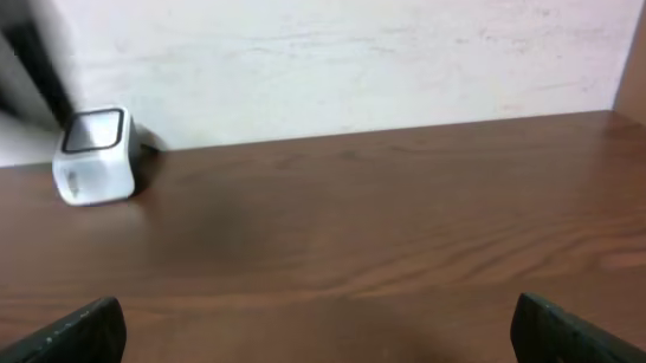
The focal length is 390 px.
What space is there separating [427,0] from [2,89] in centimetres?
50.7

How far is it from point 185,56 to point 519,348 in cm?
54.0

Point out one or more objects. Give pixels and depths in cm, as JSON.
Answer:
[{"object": "wall", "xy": [413, 39], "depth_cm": 54.3}]

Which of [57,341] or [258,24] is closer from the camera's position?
[57,341]

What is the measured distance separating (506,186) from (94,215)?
1.590 ft

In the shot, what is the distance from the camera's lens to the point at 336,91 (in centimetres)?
56.9

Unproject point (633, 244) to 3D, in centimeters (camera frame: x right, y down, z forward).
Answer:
(28.0, 5.7, 34.8)

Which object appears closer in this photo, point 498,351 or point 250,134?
point 498,351

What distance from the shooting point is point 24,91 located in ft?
0.467

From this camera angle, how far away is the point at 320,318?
298mm

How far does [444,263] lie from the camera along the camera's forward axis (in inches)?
13.45

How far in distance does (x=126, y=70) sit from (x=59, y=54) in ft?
0.284

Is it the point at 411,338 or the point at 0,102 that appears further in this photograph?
the point at 411,338

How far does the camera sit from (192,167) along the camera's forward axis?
53.9 cm

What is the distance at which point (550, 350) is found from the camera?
0.085 metres

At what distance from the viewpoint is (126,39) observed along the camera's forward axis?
51.1 cm

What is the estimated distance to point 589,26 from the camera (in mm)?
554

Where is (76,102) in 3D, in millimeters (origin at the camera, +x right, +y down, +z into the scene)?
(-356, -115, 545)
